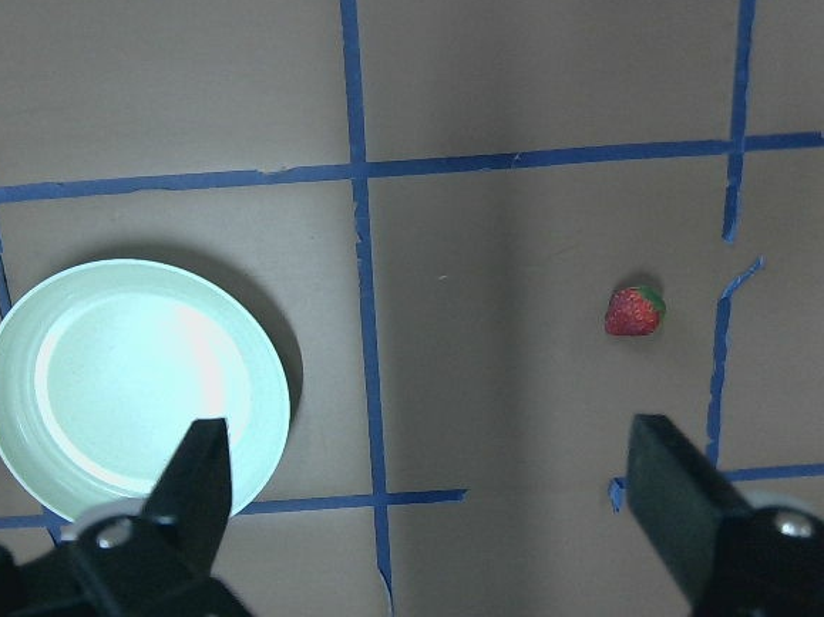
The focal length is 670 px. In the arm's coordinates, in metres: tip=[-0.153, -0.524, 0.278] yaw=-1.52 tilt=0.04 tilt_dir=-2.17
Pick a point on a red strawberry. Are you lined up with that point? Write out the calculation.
Red strawberry: at (635, 312)
Spot straight below the gripper: (393, 235)
Offset right in the picture ≈ 0.150 m
Offset up in the picture ≈ -0.048 m
Picture right, in the arm's axes = (cos(yaw), sin(yaw)) = (cos(-1.52), sin(-1.52)) = (0.051, -0.999)
Picture up, in the arm's axes = (-sin(yaw), cos(yaw)) = (0.999, 0.051)
Move = offset right · picture right + offset up · picture up = 0.150 · (0.051, -0.999) + (-0.048) · (0.999, 0.051) = (-0.040, -0.152) m
Target = tip + move = (-0.153, -0.524) + (-0.040, -0.152) = (-0.193, -0.676) m
Length of the move = √((-0.040)² + (-0.152)²) = 0.157 m
Lined up (within 0.02 m)? 0.157 ≥ 0.02, so no
